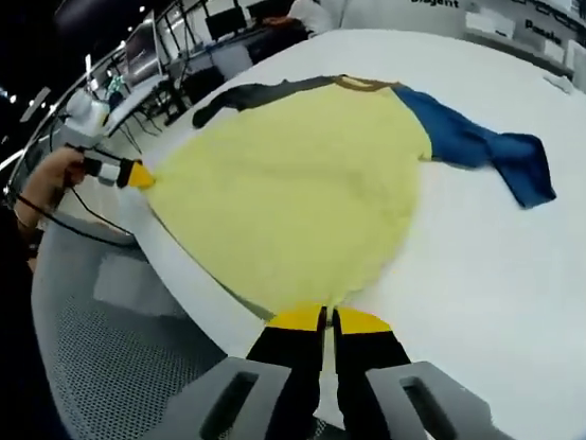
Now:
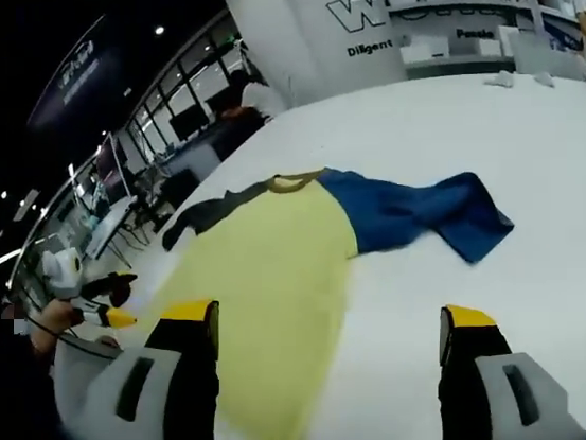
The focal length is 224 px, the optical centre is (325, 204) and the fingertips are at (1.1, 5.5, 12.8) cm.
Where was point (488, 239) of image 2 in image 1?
[537, 196]
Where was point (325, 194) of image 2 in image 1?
[399, 103]
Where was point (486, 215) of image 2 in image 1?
[540, 176]
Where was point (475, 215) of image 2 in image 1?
[532, 171]
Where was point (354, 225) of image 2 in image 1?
[430, 135]
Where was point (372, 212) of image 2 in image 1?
[448, 130]
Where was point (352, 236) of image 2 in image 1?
[427, 143]
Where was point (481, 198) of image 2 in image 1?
[540, 161]
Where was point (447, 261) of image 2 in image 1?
[505, 197]
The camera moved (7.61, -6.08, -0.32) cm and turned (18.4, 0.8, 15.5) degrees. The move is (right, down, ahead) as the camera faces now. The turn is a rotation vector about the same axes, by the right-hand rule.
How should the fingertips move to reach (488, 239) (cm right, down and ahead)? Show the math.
Match in image 1: (537, 196)
Lens distortion: too large to triangulate
Depth ≈ 19.4 cm
Right of the camera ≈ 17.7 cm
Down from the camera ≈ 3.8 cm
Offset = (right, down, depth) - fingertips = (17.7, 3.8, 19.4) - (1.1, 5.5, 12.8) = (16.6, -1.7, 6.6) cm
Is that point where the fingertips would close? no
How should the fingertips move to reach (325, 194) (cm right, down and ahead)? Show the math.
Match in image 1: (399, 103)
Lens distortion: large, but it has little effect on this depth
Corrected for the turn = (399, 103) rotated by (-18.4, -0.8, -15.5) degrees = (371, 167)
Shift in x = 371 - 325 = 46 px
Pixels from centre = 371 - 325 = 46 px
Depth = (focal length · move right - pixels from centre · move ahead) / shift = (224 · 7.61 - 46 · (-0.32)) / 46 = (1704.64 - (-14.72)) / 46 = 1719.36 / 46 = 37.4 cm
Right of the camera = (x - centre x) · depth / focal length = (325 - 325) · 37.4 / 224 = 0.0 cm
Down from the camera = (y - centre y) · depth / focal length = (194 - 204) · 37.4 / 224 = -1.7 cm
Offset = (right, down, depth) - fingertips = (0.0, -1.7, 37.4) - (1.1, 5.5, 12.8) = (-1.1, -7.2, 24.6) cm
Is that point where the fingertips would close? no
